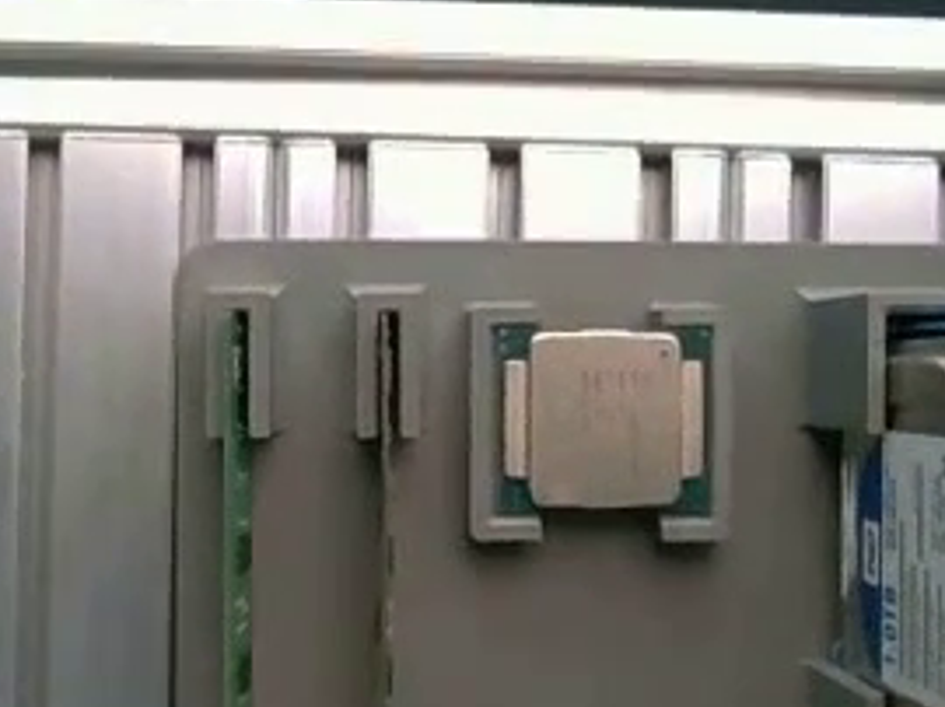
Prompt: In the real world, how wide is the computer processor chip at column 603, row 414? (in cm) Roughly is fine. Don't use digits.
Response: Four centimetres

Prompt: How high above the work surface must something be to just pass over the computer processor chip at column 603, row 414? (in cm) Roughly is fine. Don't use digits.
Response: Two centimetres

